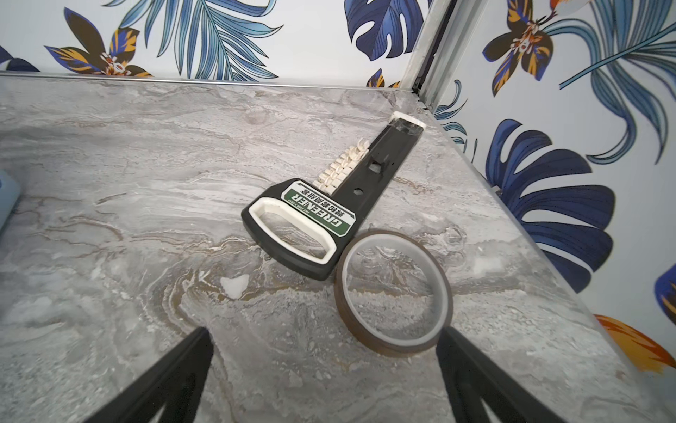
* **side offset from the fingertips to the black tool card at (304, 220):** 0.024 m to the left
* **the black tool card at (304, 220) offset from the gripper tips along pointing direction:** 0.122 m
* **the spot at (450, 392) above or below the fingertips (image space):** below
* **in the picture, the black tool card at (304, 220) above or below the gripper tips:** above
